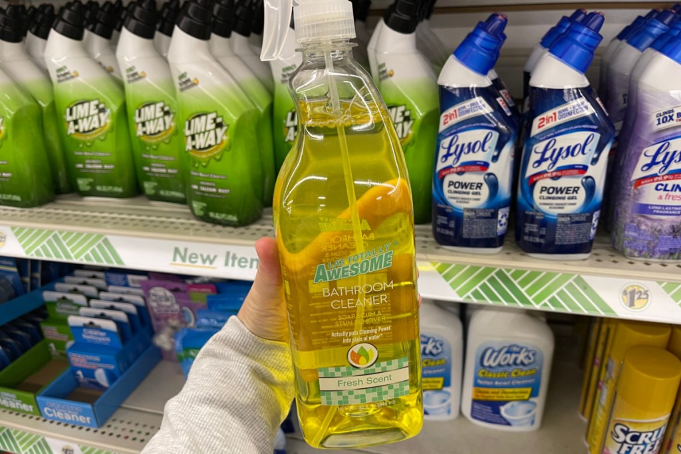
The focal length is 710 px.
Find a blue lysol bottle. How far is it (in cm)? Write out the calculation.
Pixel: (564, 149)
Edges: (554, 258), (574, 23)
Apparent size = sqrt((574 - 554)^2 + (258 - 23)^2) = 236 px
True size ≈ 20.7 cm
Depth = focal length * true size / apparent size = 710 * 20.7 / 236 = 62.3 cm
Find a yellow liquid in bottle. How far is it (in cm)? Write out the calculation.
Pixel: (350, 276)
Edges: (342, 102), (362, 445)
Apparent size = sqrt((362 - 342)^2 + (445 - 102)^2) = 344 px
True size ≈ 24.9 cm
Depth = focal length * true size / apparent size = 710 * 24.9 / 344 = 51.4 cm
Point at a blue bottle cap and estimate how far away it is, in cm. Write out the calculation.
Pixel: (579, 42)
Edges: (564, 62), (600, 12)
Apparent size = sqrt((600 - 564)^2 + (62 - 12)^2) = 62 px
True size ≈ 5.2 cm
Depth = focal length * true size / apparent size = 710 * 5.2 / 62 = 59.5 cm
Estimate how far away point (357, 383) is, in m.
0.53
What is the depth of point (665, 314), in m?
0.61
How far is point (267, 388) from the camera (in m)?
0.64
